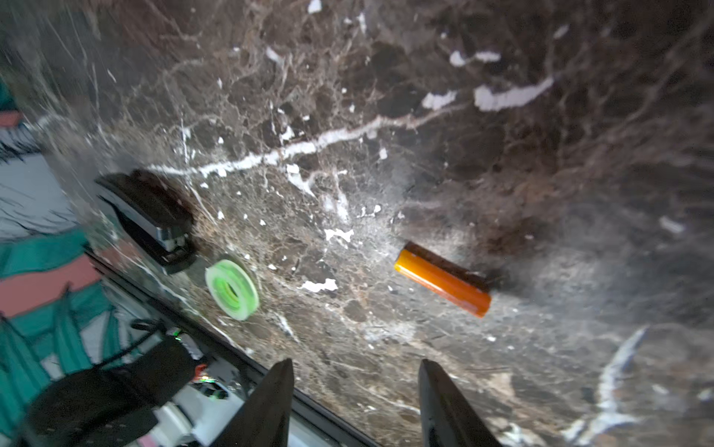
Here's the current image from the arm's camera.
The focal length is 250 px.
[INFO] true width of the black stapler at (152, 218) (centimetres): 5.0
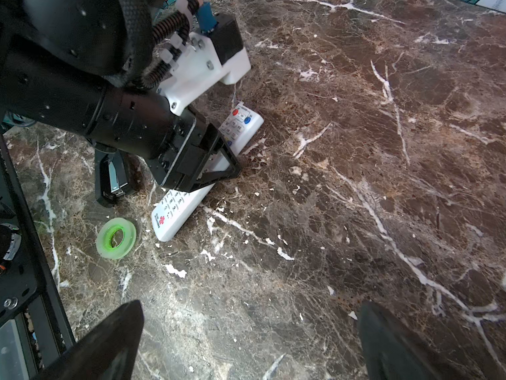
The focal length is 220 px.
[INFO] true width of the green tape roll at (119, 224) (centimetres): 5.3
